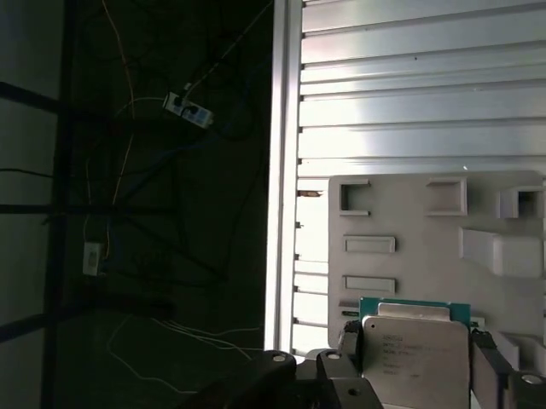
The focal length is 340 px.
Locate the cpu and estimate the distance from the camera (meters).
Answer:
(415, 362), 0.139 meters

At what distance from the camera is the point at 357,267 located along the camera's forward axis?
384 millimetres

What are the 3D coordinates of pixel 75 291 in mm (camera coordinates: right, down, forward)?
(-837, 345, 1432)

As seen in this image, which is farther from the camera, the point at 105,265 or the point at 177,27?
the point at 105,265

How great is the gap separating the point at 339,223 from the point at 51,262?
55.70 inches

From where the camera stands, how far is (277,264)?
419mm

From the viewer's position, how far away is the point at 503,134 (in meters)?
0.350

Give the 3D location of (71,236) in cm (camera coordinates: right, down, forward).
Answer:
(-85.9, 10.9, 144.0)

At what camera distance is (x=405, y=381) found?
13.9 centimetres

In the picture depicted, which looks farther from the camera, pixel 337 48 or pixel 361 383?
pixel 337 48

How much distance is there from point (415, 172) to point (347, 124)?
0.095 meters

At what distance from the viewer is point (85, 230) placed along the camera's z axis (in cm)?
142.7

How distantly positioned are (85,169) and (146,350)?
0.798 meters

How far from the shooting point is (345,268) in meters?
0.388

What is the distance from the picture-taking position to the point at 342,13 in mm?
402

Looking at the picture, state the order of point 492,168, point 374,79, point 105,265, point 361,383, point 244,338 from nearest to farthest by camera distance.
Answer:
point 361,383 < point 492,168 < point 374,79 < point 244,338 < point 105,265

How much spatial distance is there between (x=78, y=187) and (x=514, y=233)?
1.550 m

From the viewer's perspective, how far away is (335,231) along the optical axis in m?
0.394
